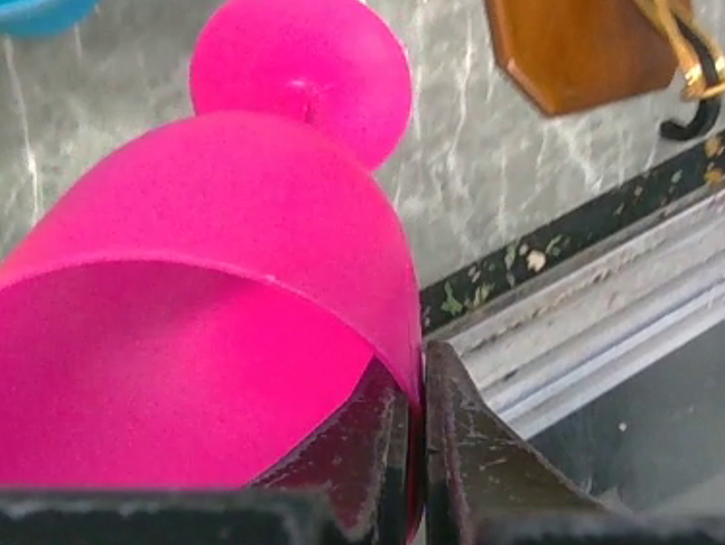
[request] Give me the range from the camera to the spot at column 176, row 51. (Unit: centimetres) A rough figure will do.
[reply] roughly 38 cm
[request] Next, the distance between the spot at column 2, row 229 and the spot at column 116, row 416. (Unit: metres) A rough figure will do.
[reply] roughly 0.25 m
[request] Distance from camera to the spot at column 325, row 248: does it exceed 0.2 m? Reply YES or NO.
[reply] NO
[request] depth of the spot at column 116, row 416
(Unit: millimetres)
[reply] roughly 161 mm
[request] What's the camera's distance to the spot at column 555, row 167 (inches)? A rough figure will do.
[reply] roughly 18 in
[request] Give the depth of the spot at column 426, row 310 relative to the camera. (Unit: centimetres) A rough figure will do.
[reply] roughly 46 cm
